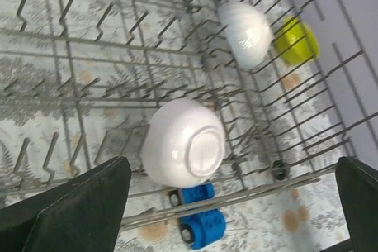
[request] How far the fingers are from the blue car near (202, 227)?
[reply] 342 mm
